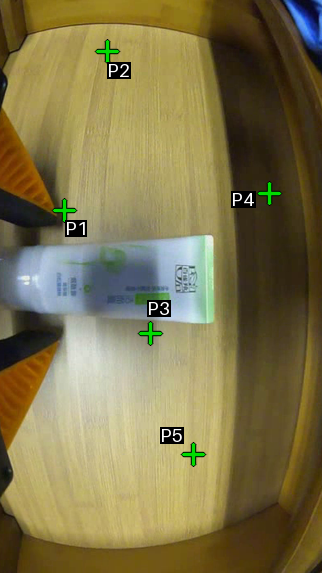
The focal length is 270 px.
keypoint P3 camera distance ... 6.2 inches
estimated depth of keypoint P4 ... 6.5 inches
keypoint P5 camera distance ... 6.2 inches
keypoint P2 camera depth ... 6.2 inches
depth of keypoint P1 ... 6.0 inches
